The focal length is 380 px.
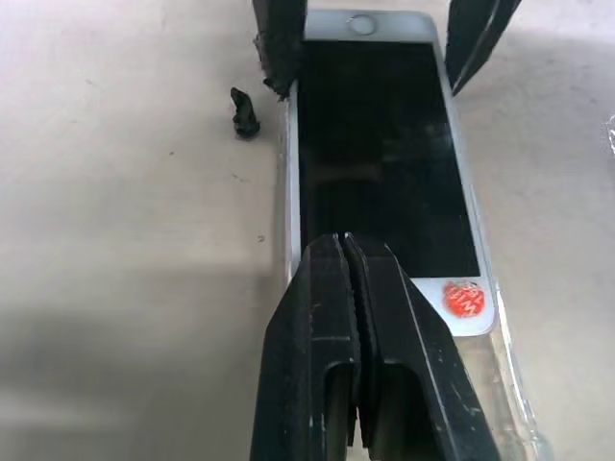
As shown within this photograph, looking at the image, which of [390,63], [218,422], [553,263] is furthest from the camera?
[390,63]

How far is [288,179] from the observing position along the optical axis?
0.375 feet

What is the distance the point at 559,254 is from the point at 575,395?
3.9 centimetres

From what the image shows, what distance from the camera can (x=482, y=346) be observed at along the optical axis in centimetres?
9.6

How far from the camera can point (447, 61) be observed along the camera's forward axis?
13.8cm

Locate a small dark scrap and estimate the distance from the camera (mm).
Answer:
(246, 112), 127 mm

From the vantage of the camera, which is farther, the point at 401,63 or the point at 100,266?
the point at 401,63

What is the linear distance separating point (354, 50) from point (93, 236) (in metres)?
0.105

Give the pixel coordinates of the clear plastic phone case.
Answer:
[500, 376]

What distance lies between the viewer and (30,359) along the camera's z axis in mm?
90

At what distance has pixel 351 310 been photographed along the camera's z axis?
0.064 m

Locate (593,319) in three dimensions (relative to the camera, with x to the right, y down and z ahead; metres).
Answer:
(0.076, 0.024, 0.100)

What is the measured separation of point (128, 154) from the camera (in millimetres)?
121

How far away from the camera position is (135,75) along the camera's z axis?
13.8 cm

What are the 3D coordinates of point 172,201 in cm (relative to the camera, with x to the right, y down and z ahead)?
(-4.0, -0.9, 11.3)

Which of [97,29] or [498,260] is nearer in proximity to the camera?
[498,260]

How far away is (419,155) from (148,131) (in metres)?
0.089

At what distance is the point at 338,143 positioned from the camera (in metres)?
0.119

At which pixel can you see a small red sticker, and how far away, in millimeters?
(464, 299), 100 millimeters
